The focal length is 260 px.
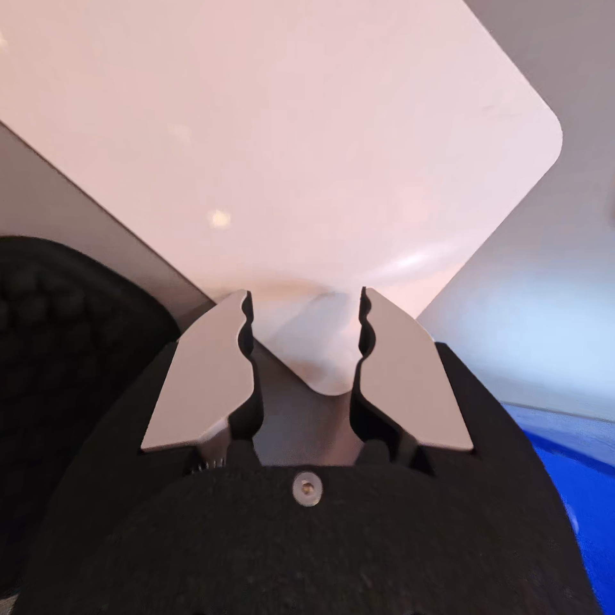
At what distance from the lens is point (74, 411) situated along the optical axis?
12.8 centimetres

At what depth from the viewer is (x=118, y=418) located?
66 millimetres

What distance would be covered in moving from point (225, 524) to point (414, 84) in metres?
0.217

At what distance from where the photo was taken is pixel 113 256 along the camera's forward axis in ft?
0.468

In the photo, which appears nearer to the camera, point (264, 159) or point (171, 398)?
point (171, 398)

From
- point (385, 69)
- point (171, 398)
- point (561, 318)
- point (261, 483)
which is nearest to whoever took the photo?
point (261, 483)

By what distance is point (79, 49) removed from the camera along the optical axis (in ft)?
0.438

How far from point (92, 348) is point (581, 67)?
33.3cm

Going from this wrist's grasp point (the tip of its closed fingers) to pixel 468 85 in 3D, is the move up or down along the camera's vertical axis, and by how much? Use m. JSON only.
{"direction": "up", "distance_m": 0.127}

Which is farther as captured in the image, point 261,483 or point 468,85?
point 468,85

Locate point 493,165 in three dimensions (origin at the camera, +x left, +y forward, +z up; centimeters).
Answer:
(-11.7, 16.2, 8.9)

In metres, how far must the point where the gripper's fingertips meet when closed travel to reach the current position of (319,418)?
0.080

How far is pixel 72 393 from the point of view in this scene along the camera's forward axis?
0.417 feet

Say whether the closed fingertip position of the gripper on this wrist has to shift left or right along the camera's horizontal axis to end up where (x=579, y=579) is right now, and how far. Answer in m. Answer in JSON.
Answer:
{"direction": "right", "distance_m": 0.045}

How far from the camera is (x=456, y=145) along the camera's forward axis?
0.521 ft

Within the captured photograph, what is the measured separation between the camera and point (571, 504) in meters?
0.186

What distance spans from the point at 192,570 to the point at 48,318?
14.1 centimetres

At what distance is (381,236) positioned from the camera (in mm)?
158

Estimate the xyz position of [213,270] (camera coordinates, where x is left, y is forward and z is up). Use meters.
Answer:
(0.054, 0.148, 0.021)

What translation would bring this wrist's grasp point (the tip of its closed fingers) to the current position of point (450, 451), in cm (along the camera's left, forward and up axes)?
(-3.3, -8.5, -4.2)

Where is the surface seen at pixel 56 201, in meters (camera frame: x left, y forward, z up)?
(0.134, 0.138, 0.056)

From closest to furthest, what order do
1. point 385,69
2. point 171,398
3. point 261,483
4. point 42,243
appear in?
1. point 261,483
2. point 171,398
3. point 42,243
4. point 385,69

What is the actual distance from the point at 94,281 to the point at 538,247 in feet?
0.865

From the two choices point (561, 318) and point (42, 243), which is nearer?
point (42, 243)

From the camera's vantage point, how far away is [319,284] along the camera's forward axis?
0.155m

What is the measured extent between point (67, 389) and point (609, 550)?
0.375 meters

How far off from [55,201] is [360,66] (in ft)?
0.608
